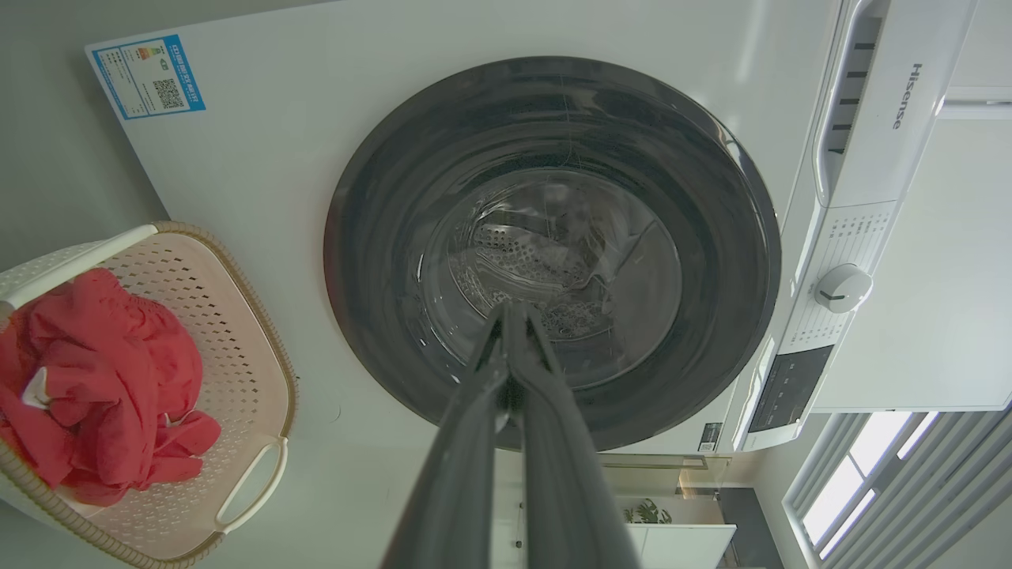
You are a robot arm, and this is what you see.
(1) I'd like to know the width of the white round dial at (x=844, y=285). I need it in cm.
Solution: about 5.4cm
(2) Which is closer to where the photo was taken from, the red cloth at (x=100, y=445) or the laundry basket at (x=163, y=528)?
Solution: the red cloth
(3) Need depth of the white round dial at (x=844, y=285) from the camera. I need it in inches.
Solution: about 17.2in
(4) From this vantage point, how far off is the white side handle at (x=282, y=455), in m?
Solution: about 0.472m
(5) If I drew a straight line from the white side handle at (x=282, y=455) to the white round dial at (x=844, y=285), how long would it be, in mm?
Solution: about 701mm
